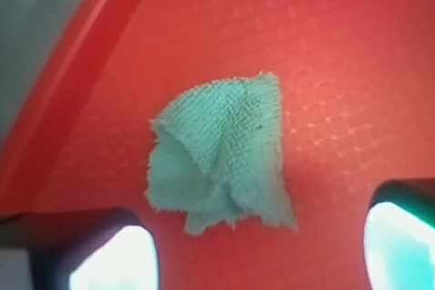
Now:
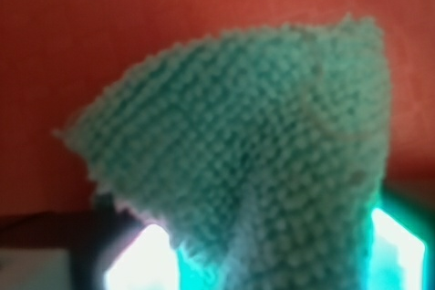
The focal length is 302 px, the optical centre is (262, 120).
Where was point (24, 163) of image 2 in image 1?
[116, 142]
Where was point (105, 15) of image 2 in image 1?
[159, 72]
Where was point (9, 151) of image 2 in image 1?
[109, 137]
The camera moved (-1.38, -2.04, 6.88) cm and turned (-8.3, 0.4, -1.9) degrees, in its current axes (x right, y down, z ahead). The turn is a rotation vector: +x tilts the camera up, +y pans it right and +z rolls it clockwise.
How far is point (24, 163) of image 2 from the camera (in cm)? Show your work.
Same point in image 1: (116, 142)
Lens distortion: too large to triangulate
Depth ≈ 6.1 cm
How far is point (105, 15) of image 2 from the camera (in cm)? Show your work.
Same point in image 1: (159, 72)
Lens distortion: too large to triangulate
Depth ≈ 5.9 cm
